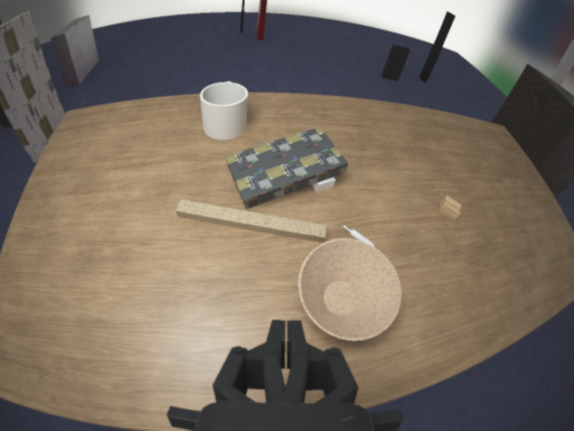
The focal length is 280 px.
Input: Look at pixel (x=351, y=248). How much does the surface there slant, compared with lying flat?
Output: About 54 deg.
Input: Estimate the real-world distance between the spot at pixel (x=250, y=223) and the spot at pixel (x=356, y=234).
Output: About 14.4 centimeters.
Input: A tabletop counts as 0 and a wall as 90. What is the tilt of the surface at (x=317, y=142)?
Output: About 8 deg.
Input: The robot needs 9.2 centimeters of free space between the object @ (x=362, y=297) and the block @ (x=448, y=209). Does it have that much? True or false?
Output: True.
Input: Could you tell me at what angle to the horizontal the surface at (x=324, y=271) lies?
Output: About 48 deg.
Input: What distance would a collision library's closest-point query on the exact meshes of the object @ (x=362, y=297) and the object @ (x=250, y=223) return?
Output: About 3.4 centimeters.
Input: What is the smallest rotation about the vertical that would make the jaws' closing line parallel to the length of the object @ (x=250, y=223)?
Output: About 6 deg.
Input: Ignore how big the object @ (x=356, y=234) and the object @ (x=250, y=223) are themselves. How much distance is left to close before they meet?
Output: About 2.8 centimeters.
